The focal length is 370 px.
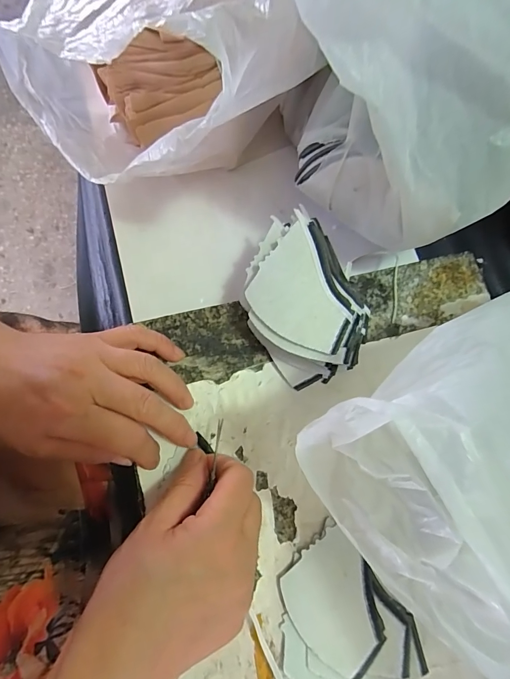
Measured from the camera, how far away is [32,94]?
0.324 m

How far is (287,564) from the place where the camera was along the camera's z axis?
257mm

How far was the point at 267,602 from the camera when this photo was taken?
254mm

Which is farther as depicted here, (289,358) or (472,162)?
(289,358)

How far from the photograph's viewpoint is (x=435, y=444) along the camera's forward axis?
0.120 m

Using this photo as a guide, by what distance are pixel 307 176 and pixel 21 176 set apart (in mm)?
1209

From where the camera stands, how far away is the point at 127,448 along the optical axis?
228 mm

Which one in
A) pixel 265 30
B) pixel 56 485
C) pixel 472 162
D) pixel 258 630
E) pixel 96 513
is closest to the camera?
pixel 265 30

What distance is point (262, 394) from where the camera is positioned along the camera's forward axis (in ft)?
0.926

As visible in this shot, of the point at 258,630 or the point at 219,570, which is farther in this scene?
the point at 258,630

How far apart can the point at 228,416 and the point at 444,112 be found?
230mm

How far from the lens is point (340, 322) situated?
0.823 feet

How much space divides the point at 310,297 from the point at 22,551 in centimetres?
27.5

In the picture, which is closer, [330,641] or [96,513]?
[330,641]

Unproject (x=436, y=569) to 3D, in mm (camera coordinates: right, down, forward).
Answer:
(92, 116, 189)

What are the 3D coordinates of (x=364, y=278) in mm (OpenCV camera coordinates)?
(89, -50, 303)

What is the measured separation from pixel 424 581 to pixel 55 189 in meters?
1.308

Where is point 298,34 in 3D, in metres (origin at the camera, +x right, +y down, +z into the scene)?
(0.027, -0.188, 0.230)

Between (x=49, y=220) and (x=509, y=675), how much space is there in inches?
51.62

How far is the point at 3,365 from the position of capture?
226 mm

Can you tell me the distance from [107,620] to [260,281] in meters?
0.207

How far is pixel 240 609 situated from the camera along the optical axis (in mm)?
202

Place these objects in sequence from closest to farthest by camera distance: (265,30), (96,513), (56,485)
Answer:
(265,30) → (56,485) → (96,513)
